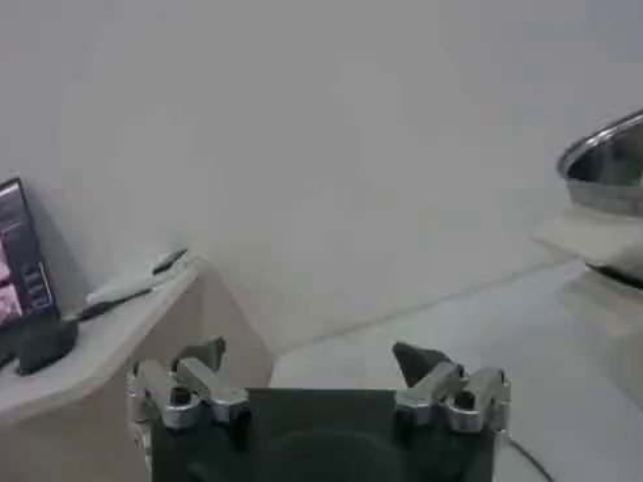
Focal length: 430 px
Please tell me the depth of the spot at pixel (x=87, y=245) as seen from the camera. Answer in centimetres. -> 72.9 centimetres
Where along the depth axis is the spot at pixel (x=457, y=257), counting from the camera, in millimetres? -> 691 millimetres
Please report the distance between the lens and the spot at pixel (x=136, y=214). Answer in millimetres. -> 707 millimetres
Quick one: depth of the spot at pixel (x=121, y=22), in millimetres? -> 623 millimetres
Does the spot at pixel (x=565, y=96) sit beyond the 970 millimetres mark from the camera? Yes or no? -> No
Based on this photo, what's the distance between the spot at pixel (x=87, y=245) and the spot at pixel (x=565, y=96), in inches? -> 30.7 inches
